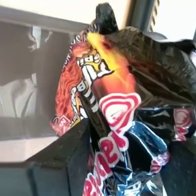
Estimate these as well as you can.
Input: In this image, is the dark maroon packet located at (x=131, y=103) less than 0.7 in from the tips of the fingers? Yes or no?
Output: No.
